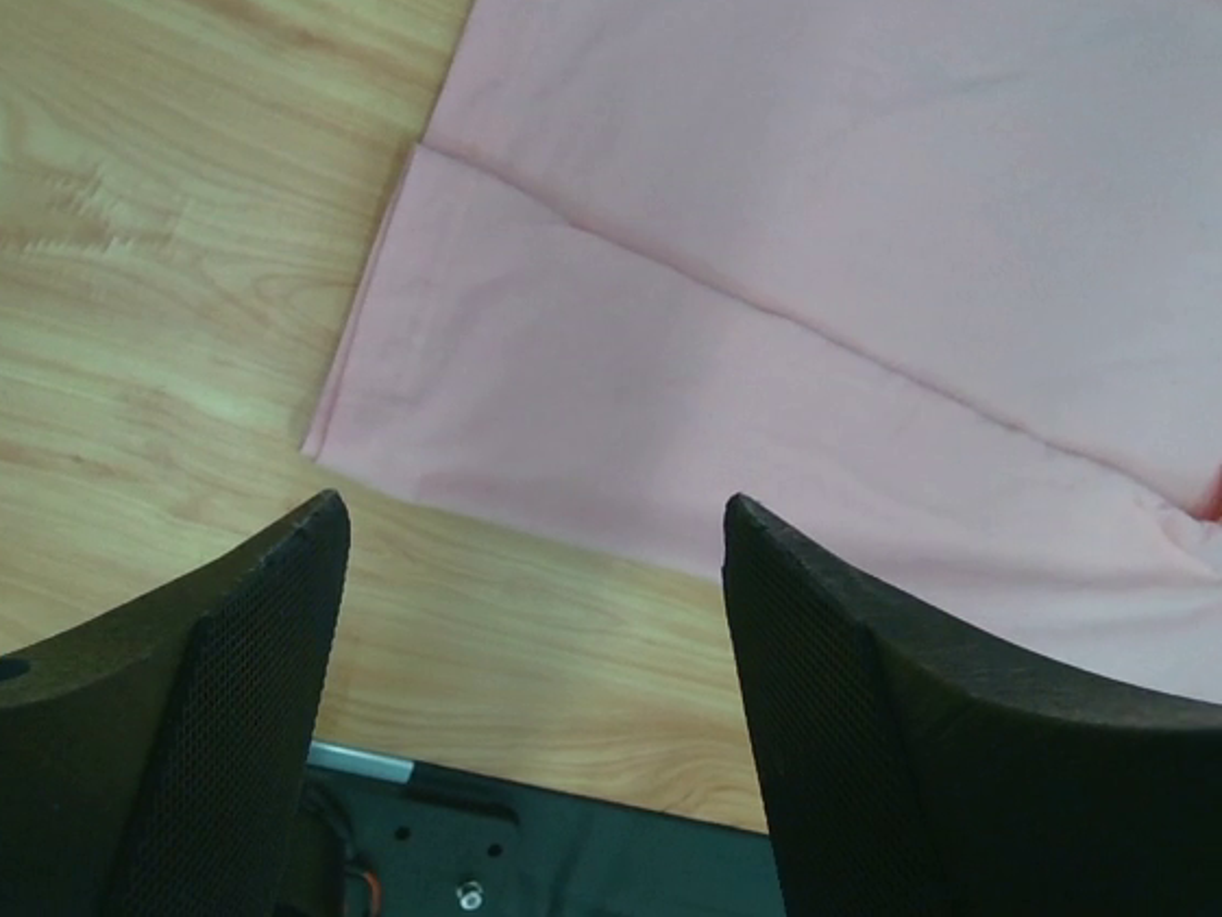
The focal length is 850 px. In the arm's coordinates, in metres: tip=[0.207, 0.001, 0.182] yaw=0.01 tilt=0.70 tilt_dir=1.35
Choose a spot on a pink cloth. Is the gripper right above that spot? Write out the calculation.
Pink cloth: pixel (809, 199)
Where the gripper would land: (447, 372)
Error right in the image ≈ 0.141 m
Error up in the image ≈ 0.065 m
Image right, in the arm's axes = (cos(yaw), sin(yaw)) = (cos(0.01), sin(0.01)) = (1.000, 0.010)
Image up, in the arm's axes = (-sin(yaw), cos(yaw)) = (-0.010, 1.000)
Move = error right · image right + error up · image up = 0.141 · (1.000, 0.010) + 0.065 · (-0.010, 1.000) = (0.140, 0.066) m
Goal = tip + move = (0.207, 0.001) + (0.140, 0.066) = (0.347, 0.067) m
Length of the move = √(0.140² + 0.066²) = 0.155 m
Lined up (within 0.02 m)? 0.155 ≥ 0.02, so no
